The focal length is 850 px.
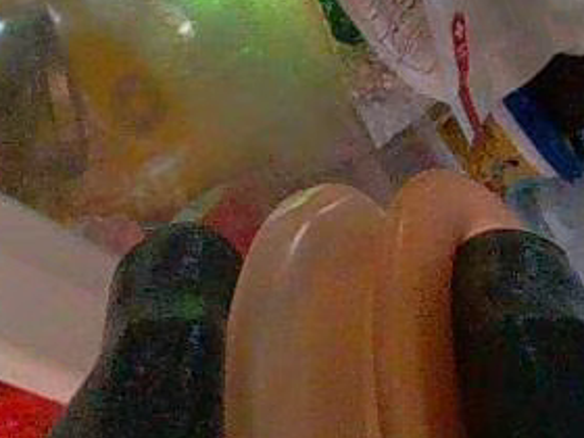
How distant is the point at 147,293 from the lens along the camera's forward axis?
0.270ft

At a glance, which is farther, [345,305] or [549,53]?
[549,53]

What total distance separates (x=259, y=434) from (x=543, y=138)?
39.1cm

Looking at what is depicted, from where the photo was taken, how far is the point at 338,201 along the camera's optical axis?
10.1cm

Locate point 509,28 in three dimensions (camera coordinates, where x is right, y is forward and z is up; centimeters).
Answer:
(8.6, 33.7, 7.5)

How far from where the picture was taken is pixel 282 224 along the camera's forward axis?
9.8 centimetres

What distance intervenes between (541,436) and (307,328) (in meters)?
0.026

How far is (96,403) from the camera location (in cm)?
6.7

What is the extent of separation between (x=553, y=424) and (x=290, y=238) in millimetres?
38

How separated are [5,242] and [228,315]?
2.90 inches

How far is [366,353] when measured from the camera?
0.081 metres

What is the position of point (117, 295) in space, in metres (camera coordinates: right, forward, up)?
(-0.018, 0.087, -0.008)

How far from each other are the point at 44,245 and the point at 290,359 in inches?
3.31

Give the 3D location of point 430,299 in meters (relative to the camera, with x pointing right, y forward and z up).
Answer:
(0.014, 0.084, -0.008)

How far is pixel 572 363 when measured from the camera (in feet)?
0.223

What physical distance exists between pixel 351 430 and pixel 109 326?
2.5 centimetres

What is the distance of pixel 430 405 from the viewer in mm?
73

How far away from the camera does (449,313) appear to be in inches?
3.30

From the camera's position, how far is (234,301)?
0.087m
